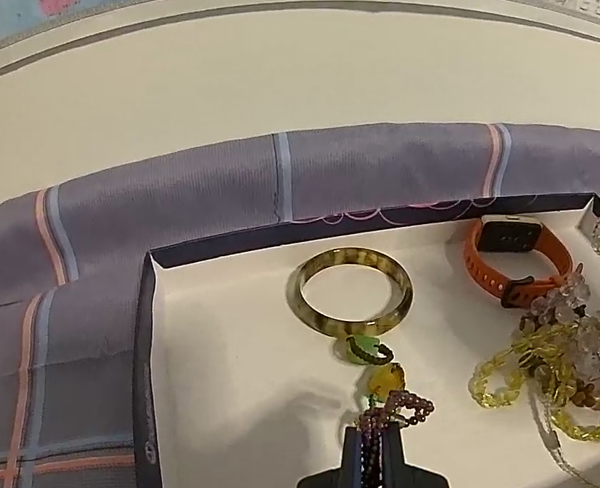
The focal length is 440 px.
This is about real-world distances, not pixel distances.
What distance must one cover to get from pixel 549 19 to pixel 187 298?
340 mm

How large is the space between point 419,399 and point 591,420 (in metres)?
0.102

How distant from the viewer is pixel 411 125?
0.317 meters

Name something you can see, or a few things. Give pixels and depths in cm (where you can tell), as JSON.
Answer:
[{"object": "bangle", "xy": [353, 292]}, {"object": "white tray", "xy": [237, 409], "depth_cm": 18.1}]

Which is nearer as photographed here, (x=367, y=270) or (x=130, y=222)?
(x=367, y=270)

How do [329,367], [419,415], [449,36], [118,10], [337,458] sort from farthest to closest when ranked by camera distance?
[449,36]
[118,10]
[329,367]
[337,458]
[419,415]

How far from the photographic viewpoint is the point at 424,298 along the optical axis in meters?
0.227

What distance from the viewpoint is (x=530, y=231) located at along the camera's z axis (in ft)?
0.812

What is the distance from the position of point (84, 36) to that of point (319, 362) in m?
0.248

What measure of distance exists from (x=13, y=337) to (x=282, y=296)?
0.549 feet

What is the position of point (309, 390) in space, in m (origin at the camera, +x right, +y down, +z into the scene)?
(0.004, 0.065, 0.187)

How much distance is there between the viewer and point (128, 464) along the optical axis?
161 millimetres

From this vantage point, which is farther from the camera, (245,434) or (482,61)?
(482,61)

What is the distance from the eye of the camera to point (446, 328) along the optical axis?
21.0 cm

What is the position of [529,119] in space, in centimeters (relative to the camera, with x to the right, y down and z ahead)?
(19.3, -11.8, 33.6)

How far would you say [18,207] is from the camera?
0.891 feet

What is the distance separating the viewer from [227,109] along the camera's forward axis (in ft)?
0.957

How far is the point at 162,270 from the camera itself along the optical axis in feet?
0.765
